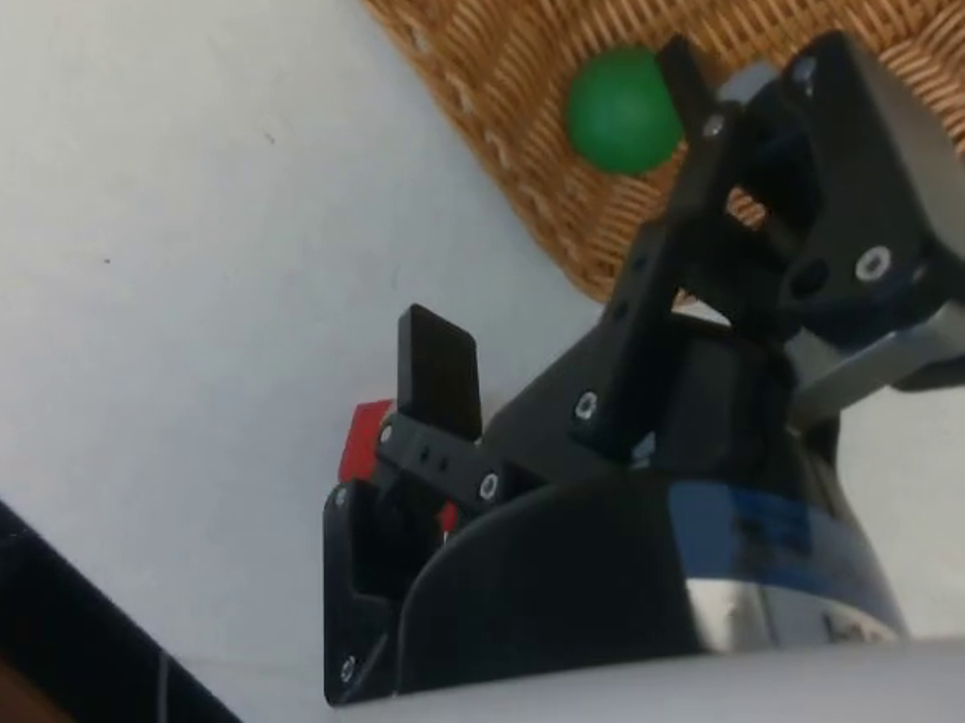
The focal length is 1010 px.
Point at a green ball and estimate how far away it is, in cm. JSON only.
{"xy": [621, 121], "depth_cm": 35.5}
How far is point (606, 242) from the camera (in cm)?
37.8
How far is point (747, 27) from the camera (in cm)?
35.8
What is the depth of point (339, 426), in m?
0.538
